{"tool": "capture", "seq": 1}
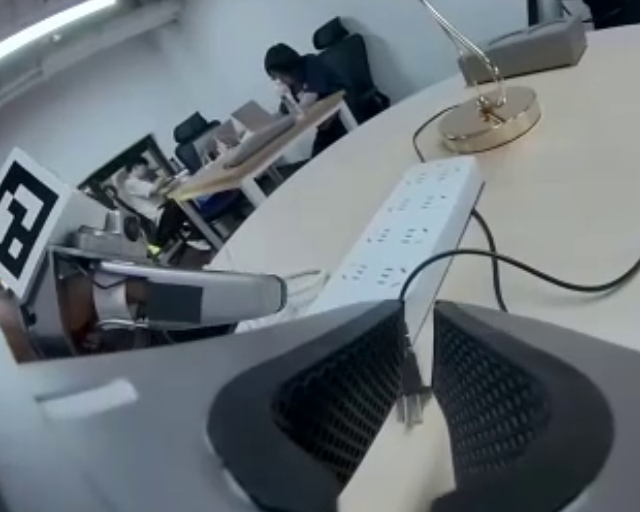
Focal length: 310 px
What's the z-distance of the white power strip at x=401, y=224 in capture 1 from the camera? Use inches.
10.6

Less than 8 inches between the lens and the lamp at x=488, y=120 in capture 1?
no

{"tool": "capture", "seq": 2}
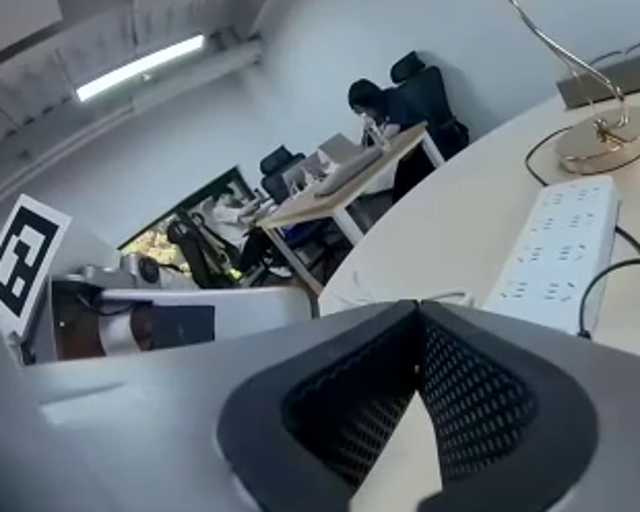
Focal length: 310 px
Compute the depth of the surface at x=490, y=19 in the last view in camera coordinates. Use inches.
49.5

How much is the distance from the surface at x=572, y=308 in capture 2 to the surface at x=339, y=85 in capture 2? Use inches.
115.1

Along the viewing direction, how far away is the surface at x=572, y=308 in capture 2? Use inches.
6.8

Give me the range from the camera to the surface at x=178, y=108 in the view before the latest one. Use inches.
143.1

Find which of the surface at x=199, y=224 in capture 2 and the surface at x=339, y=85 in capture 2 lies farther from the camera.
surface at x=199, y=224 in capture 2

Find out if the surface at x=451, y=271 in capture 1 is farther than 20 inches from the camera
no

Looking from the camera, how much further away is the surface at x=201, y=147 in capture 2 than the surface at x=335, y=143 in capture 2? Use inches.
82.3

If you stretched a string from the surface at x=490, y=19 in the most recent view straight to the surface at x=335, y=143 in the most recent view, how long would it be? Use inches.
47.2

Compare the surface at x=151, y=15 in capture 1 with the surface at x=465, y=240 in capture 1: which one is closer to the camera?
surface at x=465, y=240 in capture 1

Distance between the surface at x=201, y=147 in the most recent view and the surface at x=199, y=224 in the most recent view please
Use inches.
35.8

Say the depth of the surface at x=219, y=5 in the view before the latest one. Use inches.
93.2

